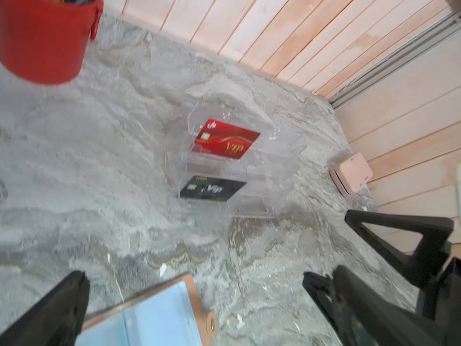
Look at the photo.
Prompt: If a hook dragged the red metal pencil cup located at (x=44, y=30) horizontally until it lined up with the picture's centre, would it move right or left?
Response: right

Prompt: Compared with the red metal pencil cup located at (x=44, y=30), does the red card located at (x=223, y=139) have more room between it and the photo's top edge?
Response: yes

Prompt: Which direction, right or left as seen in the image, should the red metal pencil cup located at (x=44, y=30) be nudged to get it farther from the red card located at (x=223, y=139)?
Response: left

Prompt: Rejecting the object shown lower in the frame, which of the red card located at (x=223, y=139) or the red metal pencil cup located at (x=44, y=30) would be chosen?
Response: the red metal pencil cup

